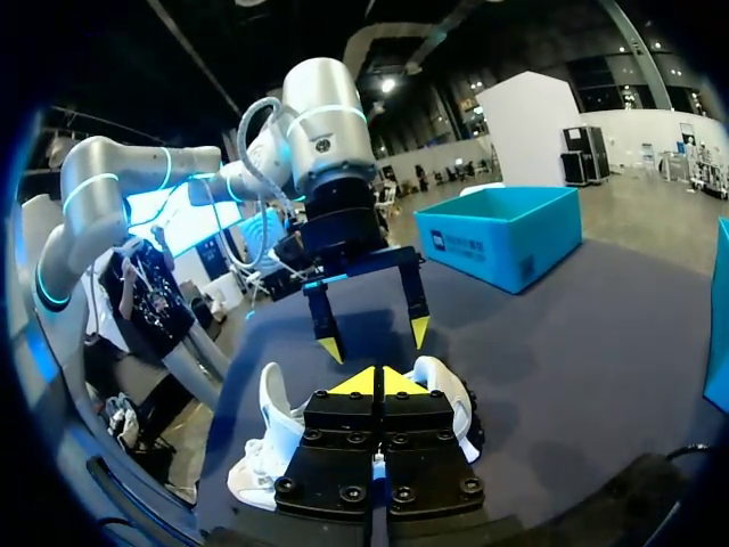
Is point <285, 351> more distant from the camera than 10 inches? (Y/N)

Y

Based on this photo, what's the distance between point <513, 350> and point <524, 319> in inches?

About 2.8 inches.

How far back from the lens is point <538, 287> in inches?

Looks like 15.2 inches.

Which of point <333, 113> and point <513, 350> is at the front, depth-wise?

point <333, 113>

